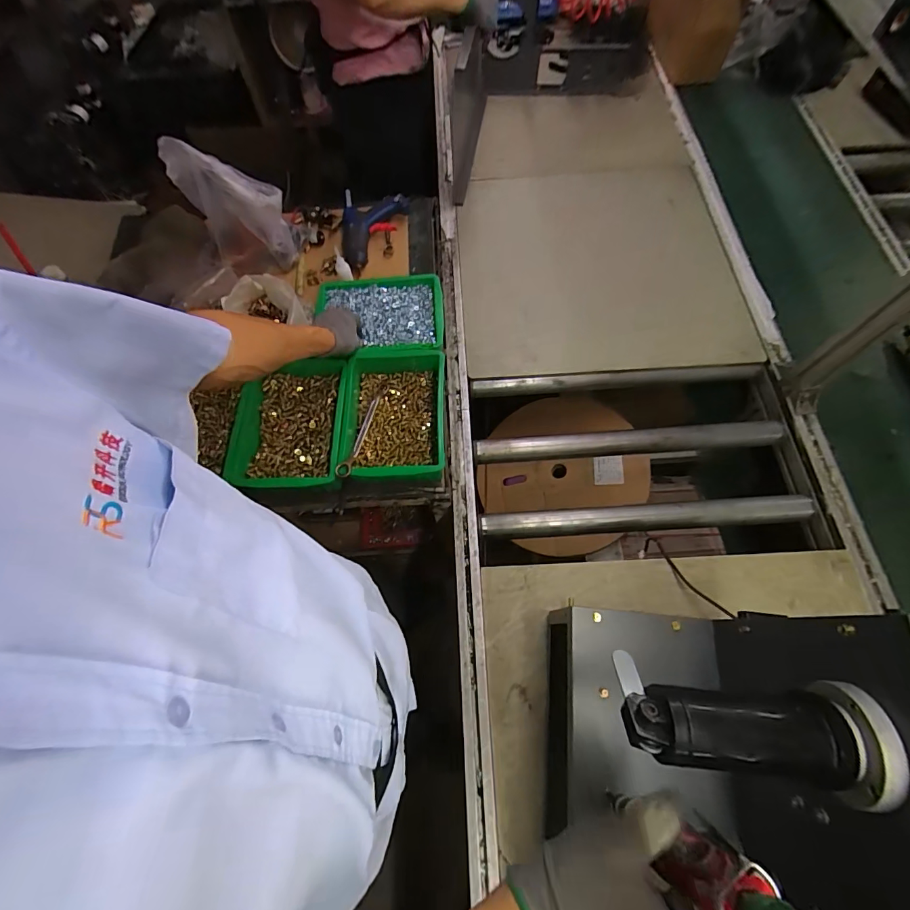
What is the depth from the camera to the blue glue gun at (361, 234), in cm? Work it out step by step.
Edges: (350, 191), (350, 270)
Physical span parallel to the image plane ≈ 17.8 cm
Apparent span = 270 - 191 = 79 px
Focal length ≈ 420 px
Depth = focal length * physical span / apparent span = 420 * 17.8 / 79 = 94.6 cm
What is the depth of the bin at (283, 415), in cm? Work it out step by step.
Edges: (292, 363), (292, 488)
Physical span parallel to the image plane ≈ 22.4 cm
Apparent span = 488 - 363 = 125 px
Depth = focal length * physical span / apparent span = 420 * 22.4 / 125 = 75.3 cm
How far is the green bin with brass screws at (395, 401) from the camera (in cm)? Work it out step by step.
Edges: (391, 352), (391, 479)
Physical span parallel to the image plane ≈ 23.1 cm
Apparent span = 479 - 352 = 127 px
Depth = focal length * physical span / apparent span = 420 * 23.1 / 127 = 76.4 cm
